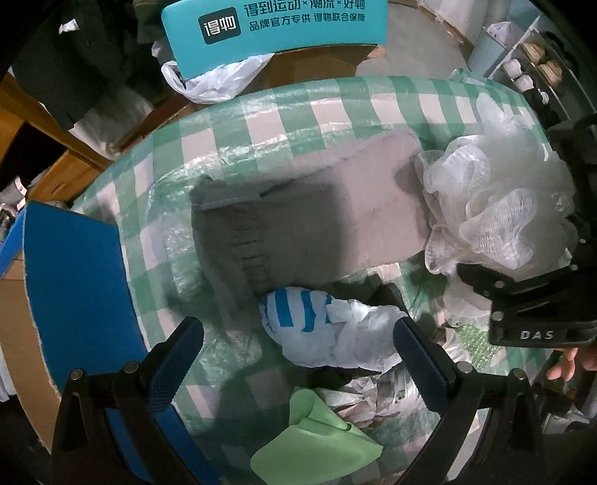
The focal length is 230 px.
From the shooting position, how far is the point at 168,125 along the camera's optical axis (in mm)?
164

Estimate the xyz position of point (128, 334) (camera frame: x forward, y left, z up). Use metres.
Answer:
(0.147, 0.145, -0.072)

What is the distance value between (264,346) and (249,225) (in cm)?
9.6

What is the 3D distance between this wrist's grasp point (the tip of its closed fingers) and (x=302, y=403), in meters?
0.071

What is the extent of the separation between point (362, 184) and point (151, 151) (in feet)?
0.608

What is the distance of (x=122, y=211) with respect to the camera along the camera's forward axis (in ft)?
0.564

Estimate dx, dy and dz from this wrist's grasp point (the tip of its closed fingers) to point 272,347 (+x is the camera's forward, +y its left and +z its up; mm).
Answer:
(32, 18, -38)

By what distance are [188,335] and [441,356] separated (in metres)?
0.106

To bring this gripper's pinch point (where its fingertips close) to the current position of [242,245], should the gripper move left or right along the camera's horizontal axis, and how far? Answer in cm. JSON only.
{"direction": "left", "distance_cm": 2.9}

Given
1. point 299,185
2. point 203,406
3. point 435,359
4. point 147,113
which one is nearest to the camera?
point 435,359

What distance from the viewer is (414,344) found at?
0.267ft

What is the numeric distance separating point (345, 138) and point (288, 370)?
0.648ft

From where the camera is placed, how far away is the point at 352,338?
0.111 meters

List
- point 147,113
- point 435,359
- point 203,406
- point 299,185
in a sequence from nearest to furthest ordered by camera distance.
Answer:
point 435,359 < point 299,185 < point 203,406 < point 147,113

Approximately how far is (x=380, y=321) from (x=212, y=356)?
0.125 meters

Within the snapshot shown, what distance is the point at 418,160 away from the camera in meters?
0.160

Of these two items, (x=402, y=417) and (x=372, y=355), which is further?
(x=402, y=417)

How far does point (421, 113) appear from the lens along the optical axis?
0.178m

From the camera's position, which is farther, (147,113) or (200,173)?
(147,113)

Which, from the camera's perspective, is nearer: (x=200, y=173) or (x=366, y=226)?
(x=366, y=226)

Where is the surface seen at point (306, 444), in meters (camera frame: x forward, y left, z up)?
(0.119, -0.007, -0.137)

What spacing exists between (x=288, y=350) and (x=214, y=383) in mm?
85

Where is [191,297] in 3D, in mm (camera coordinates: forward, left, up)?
(158, 79, -35)

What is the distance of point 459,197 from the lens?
4.68 inches

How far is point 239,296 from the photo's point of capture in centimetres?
12.1

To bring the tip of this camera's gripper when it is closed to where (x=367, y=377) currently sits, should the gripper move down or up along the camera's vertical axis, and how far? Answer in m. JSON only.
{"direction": "down", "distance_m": 0.054}

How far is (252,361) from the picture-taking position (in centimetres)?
15.8
